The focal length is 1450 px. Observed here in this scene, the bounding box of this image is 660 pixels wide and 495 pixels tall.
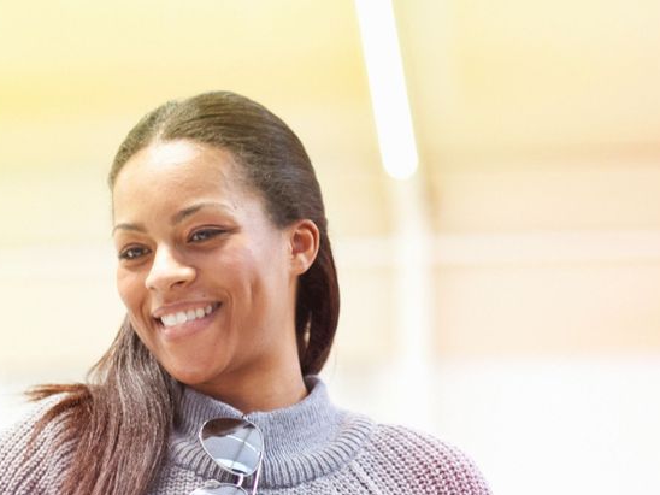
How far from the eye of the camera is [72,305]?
5.93 ft

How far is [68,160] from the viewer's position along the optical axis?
1.84 meters

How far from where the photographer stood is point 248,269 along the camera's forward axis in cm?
175

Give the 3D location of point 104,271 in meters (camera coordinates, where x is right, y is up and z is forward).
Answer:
(-0.28, -0.03, 1.81)

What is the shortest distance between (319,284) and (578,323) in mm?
347

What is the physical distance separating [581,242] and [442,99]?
266 mm

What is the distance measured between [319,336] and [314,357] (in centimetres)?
3

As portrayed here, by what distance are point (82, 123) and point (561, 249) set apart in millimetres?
636

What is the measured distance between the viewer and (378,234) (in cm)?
186

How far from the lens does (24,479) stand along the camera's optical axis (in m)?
1.73

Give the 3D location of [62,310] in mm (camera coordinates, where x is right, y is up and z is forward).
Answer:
(-334, -78, 1799)

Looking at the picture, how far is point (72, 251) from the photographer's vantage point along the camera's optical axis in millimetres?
1824

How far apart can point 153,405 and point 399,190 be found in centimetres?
42

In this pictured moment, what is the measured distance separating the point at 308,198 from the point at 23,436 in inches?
17.9

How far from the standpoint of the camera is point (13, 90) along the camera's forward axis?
1866mm

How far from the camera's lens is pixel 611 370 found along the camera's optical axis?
1.88 metres

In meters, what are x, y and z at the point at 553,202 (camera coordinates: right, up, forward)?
(0.29, 0.06, 1.91)

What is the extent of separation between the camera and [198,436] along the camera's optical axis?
1.74 meters
